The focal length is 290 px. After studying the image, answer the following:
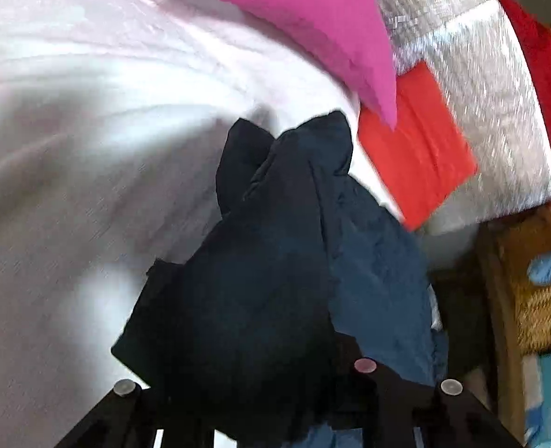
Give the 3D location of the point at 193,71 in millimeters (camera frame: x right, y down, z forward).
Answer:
(-88, -163, 267)

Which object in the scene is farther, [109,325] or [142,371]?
[109,325]

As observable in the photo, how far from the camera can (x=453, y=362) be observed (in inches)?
32.82

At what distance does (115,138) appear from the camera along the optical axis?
0.176 m

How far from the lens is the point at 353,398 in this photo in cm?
7.0

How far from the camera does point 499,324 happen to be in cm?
60.4

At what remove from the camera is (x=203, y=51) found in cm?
29.9

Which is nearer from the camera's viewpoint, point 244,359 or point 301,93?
point 244,359

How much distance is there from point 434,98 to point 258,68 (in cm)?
61.0

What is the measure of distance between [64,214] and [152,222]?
0.205 ft

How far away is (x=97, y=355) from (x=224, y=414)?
10.2 centimetres

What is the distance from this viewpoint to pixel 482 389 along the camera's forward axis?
690 millimetres

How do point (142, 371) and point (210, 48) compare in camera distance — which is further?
point (210, 48)

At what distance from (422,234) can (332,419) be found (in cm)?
112.0

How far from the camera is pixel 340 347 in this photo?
0.085 m

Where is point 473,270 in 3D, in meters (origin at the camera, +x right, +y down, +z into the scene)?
(0.861, 0.194, 1.023)

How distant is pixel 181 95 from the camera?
0.241 metres

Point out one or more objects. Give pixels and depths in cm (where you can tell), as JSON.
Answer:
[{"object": "folded red cloth", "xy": [415, 146], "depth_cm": 70.9}, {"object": "white bedspread", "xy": [50, 151], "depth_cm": 13.6}, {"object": "wicker basket", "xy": [537, 315]}, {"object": "dark navy garment", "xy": [284, 272]}, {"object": "pink pillow", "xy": [312, 5], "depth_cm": 27.4}, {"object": "silver foil mat", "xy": [462, 57], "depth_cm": 62.1}]
